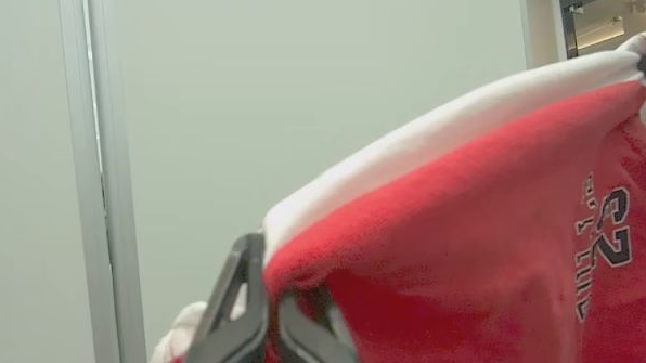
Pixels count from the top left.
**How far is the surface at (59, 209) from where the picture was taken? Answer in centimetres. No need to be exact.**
About 61 centimetres.

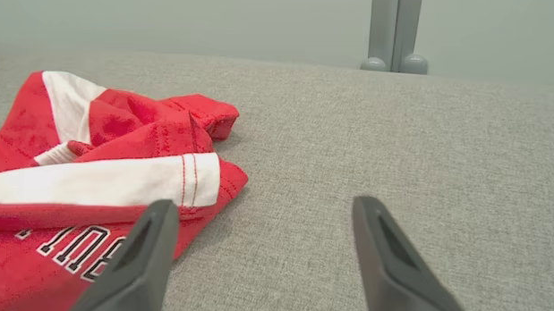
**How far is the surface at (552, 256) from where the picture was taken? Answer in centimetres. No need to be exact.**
About 20 centimetres.

